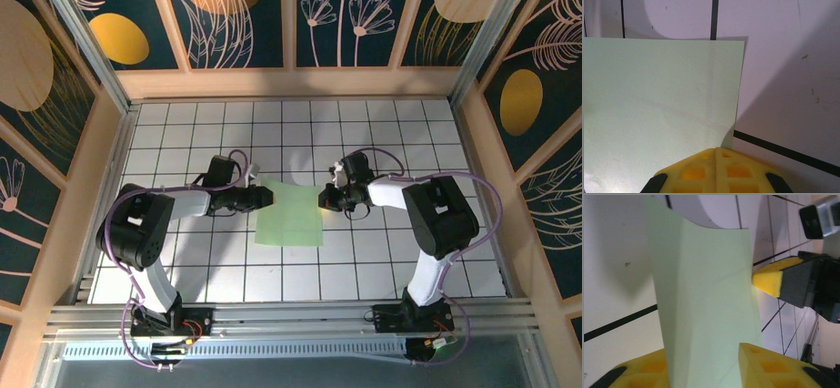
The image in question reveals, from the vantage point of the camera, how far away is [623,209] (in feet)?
0.303

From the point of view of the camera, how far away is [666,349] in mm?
80

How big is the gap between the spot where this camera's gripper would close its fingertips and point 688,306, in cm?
4.8

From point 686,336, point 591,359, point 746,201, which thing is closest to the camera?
point 591,359

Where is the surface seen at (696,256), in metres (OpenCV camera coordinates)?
(-0.013, -0.031, 0.137)

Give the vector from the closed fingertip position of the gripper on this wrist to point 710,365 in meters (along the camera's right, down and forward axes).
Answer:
(-0.002, 0.036, 0.059)

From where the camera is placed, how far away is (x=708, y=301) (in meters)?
0.149

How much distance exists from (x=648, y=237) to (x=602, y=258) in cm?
3.2

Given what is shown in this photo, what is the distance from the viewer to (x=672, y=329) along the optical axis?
119 mm

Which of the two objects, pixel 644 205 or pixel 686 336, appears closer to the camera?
pixel 644 205

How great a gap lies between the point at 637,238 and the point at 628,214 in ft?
0.048

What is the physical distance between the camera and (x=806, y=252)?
227 mm

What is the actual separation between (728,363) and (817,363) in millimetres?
715

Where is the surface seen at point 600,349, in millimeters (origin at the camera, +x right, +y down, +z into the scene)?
(-60, 31, 85)

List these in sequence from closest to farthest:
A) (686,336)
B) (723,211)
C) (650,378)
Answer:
(650,378) < (686,336) < (723,211)

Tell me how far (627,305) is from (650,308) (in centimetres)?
1.5

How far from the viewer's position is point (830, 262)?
0.590ft

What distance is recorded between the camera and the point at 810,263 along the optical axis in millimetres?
177

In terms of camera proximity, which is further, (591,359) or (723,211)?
(723,211)

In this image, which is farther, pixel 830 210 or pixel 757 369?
pixel 830 210

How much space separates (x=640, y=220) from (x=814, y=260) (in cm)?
18.1

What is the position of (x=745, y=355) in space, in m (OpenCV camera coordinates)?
(0.017, 0.032, 0.080)

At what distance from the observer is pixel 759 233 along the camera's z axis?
23.0 centimetres

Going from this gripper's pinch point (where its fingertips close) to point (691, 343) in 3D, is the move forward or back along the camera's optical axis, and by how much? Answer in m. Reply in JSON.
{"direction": "forward", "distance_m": 0.040}

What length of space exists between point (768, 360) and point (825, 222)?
0.599ft

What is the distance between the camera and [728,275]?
0.564 ft

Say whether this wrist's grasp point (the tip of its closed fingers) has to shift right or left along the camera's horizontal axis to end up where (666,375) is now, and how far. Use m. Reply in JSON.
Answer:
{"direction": "left", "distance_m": 0.018}
